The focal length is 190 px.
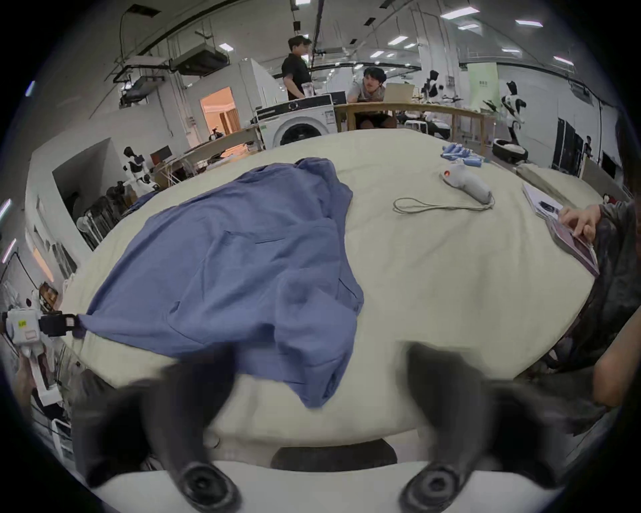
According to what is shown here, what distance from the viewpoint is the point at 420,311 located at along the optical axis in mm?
142

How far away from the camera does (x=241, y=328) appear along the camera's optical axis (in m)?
0.171

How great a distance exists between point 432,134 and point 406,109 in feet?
9.073

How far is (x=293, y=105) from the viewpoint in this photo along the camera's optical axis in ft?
3.619

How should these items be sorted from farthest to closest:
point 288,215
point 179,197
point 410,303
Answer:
point 179,197 → point 288,215 → point 410,303

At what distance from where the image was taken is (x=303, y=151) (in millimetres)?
658

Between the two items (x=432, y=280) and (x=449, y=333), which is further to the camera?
(x=432, y=280)

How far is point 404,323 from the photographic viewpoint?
0.453 ft

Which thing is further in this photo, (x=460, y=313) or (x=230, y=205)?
(x=230, y=205)

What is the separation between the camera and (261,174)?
38.8cm

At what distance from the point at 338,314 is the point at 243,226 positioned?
0.191m

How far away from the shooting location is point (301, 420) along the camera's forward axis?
98 millimetres

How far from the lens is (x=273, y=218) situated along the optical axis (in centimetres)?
26.5

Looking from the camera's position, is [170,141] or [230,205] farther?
[170,141]

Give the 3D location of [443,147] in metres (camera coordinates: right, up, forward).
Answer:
(0.427, 0.378, 0.500)

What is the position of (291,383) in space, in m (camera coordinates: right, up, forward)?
(-0.021, -0.094, 0.120)

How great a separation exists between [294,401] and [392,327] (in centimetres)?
9.4

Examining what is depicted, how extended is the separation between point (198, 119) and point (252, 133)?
5582 millimetres

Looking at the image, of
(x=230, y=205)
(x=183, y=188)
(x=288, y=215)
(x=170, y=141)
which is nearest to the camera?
(x=288, y=215)

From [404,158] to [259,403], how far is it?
551 millimetres

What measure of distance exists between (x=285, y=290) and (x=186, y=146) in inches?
260.17

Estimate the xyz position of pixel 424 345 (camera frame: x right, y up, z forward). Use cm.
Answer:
(8.0, -6.8, 12.2)

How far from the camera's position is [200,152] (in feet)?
4.174
